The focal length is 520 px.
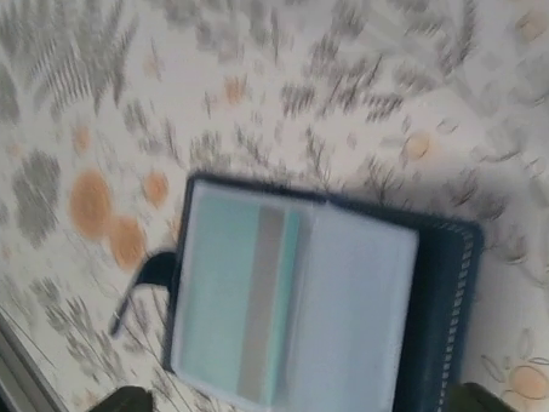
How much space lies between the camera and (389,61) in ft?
0.672

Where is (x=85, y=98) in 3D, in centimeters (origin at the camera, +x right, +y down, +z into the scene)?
(-11.3, -6.4, 31.9)

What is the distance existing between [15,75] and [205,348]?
0.814 ft

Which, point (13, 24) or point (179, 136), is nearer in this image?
point (179, 136)

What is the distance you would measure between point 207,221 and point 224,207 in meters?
0.012

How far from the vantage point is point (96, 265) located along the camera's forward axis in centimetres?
31.1

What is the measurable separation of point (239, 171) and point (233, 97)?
3.6 cm

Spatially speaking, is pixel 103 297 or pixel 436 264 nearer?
pixel 436 264

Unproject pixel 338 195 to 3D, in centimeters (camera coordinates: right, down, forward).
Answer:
(2.7, -0.4, 21.4)

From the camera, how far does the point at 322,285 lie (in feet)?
0.651

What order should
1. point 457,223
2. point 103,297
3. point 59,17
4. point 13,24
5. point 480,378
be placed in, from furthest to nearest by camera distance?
point 13,24 > point 59,17 > point 103,297 > point 480,378 > point 457,223

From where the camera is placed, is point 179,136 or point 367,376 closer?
point 367,376

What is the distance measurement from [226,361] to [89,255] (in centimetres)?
12.8

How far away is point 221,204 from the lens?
0.239m

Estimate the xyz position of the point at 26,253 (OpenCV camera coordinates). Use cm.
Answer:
(-16.8, 3.3, 35.7)

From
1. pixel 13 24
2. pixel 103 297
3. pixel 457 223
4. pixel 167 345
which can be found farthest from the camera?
pixel 13 24

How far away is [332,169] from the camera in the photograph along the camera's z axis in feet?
0.718

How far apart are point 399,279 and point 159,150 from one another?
0.544 ft

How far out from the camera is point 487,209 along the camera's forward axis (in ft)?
0.595

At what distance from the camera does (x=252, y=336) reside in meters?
0.226

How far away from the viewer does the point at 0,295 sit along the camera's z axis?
376mm

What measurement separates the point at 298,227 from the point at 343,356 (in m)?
0.057

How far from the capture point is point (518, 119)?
0.580ft
